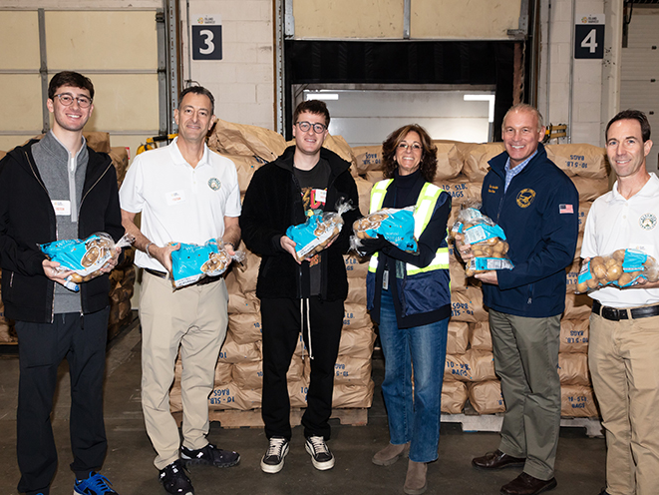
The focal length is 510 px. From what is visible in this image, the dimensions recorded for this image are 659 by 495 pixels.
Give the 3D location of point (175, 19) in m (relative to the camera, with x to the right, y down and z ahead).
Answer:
(-1.82, -2.70, 6.08)

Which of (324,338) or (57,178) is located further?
(324,338)

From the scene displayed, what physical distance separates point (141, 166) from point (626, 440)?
2.83 m

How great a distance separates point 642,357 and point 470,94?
5215mm

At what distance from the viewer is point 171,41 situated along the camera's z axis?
6.14 meters

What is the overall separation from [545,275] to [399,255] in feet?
2.39

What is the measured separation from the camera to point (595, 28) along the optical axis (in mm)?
5949

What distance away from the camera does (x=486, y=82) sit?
6451 millimetres

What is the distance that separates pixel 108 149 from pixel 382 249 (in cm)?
417

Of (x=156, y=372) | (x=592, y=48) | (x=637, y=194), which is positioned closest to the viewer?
(x=637, y=194)

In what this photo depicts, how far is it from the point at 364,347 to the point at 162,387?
4.42 ft

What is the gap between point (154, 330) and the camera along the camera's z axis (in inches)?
108

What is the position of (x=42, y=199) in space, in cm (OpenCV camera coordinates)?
(-132, -22, 237)

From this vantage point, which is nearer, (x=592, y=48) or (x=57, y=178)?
(x=57, y=178)

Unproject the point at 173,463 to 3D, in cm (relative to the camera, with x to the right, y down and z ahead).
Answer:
(-84, 117, 277)

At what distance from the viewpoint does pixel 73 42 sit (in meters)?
6.27

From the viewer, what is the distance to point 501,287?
8.37 ft

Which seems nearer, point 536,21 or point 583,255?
point 583,255

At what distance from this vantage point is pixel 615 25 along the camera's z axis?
5.64 metres

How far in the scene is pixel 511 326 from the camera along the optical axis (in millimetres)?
2728

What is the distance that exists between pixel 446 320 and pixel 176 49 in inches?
198

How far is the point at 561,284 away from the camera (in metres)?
2.68

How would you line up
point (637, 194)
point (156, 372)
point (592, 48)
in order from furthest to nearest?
point (592, 48), point (156, 372), point (637, 194)
